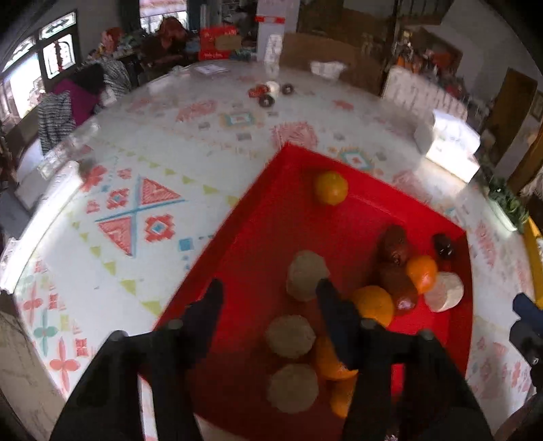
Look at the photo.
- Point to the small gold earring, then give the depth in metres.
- This photo doesn't show any small gold earring.
- Compute the depth of pixel (x=269, y=340) in camera coordinates. I need it in metres.
- ~0.118 m
- Find a red tray. Give the pixel, then the depth in metres.
- (x=258, y=217), 0.186 m
